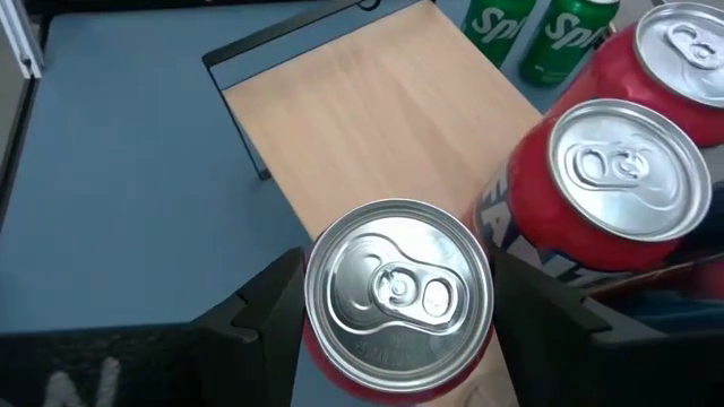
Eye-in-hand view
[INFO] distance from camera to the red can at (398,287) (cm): 10
